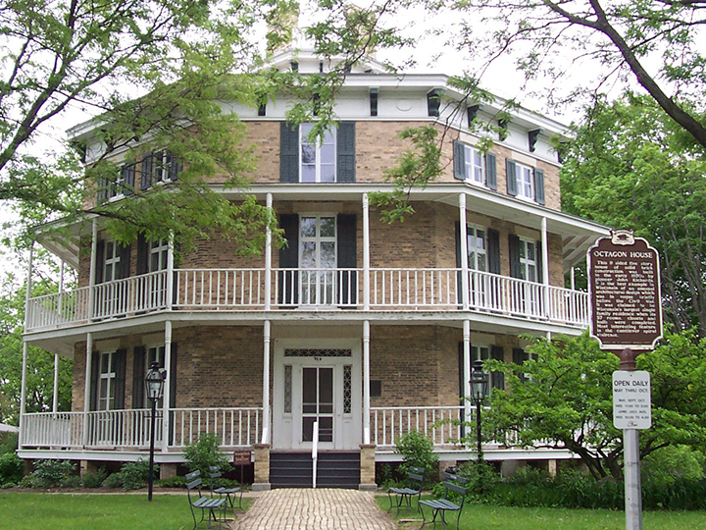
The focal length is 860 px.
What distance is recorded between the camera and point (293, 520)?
12581 mm

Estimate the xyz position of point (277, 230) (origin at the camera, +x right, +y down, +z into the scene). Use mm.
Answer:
(-1546, -717, 17632)

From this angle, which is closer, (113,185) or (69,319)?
(113,185)

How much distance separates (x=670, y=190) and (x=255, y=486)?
18258 mm

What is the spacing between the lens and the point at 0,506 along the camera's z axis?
14199 mm

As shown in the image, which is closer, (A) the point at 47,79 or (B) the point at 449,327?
(A) the point at 47,79

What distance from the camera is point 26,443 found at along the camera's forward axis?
69.8ft

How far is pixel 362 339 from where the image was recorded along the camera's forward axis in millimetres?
20204

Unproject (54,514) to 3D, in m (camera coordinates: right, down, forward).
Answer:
(-4.56, 3.81, 12.98)

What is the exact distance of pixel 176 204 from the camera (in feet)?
53.9

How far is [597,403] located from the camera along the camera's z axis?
14.7 metres

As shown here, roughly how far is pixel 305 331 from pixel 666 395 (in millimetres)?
8303

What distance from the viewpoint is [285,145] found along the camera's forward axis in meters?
20.8

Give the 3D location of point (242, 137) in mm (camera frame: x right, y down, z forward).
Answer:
(-2295, -2640, 17781)

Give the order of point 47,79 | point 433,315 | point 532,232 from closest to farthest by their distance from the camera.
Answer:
point 47,79
point 433,315
point 532,232

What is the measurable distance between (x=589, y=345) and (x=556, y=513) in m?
3.35

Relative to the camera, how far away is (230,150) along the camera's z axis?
16964 millimetres

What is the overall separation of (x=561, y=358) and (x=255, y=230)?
23.0ft

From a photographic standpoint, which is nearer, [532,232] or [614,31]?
[614,31]

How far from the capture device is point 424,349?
20.0m

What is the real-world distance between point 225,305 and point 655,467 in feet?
30.8

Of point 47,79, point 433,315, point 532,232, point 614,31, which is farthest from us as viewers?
point 532,232

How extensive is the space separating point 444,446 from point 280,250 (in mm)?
5880
